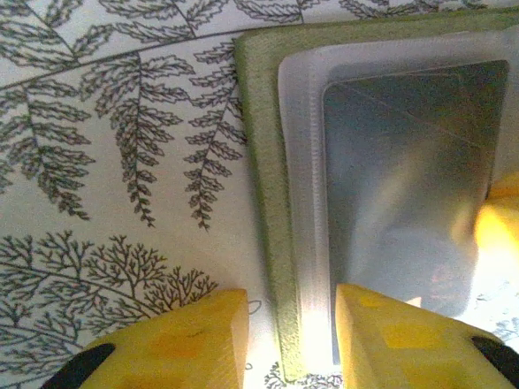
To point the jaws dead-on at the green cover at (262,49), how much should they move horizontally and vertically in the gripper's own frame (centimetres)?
It's 0.7cm left and 6.4cm up in the gripper's frame.
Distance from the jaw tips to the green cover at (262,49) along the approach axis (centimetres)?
I'd say 0.8cm.
